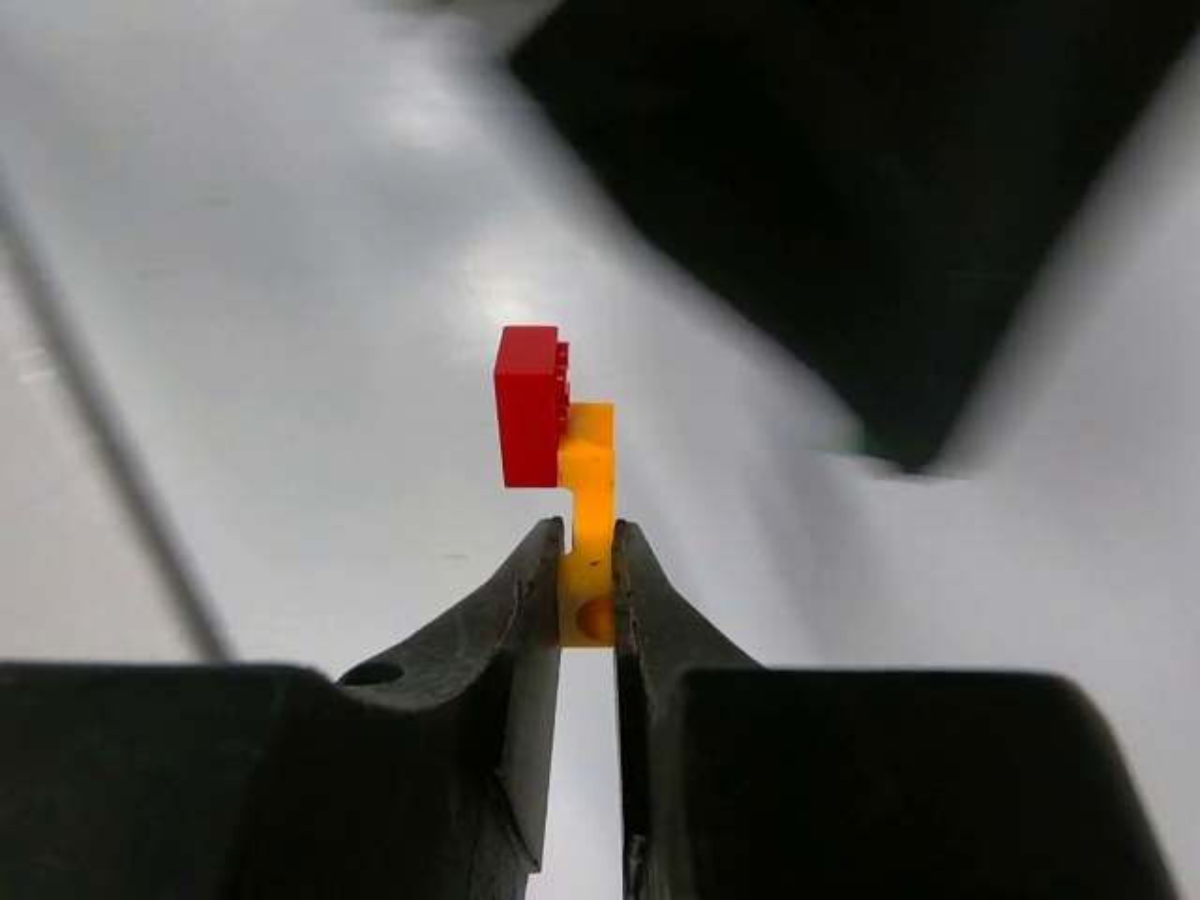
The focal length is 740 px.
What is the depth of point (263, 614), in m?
0.30
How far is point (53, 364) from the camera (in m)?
0.30
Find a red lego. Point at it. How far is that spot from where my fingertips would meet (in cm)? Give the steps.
Where the fingertips would meet: at (588, 537), depth ~ 14.9 cm
Red lego: at (531, 360), depth ~ 12.2 cm
Ahead = object depth - fingertip depth = 12.2 - 14.9 = -2.7 cm
Right of the fingertips ~ -0.9 cm
Down from the fingertips ~ -3.3 cm
Distance = sqrt(ahead**2 + right**2 + down**2) = sqrt((-2.7)**2 + (-0.9)**2 + (-3.3)**2) = 4.4 cm
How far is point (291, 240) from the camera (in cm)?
27.4
